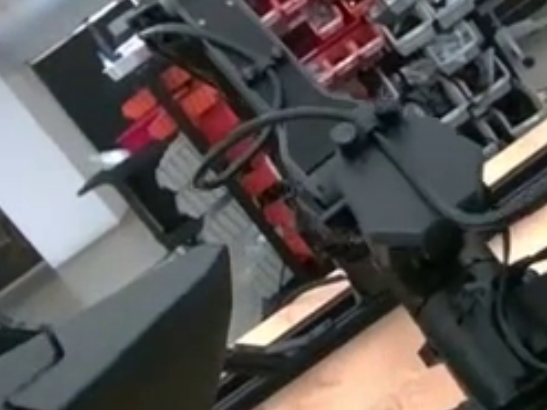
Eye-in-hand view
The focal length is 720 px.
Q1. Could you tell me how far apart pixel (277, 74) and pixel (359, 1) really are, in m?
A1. ~1.984 meters

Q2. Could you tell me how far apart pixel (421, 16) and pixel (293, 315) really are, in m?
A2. ~1.658 meters

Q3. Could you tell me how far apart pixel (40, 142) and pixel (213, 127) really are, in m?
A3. ~2.786 meters

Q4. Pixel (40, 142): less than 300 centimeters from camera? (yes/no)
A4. no

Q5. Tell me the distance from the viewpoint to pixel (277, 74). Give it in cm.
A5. ~45.8 centimeters

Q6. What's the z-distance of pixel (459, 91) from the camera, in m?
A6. ~2.339 meters

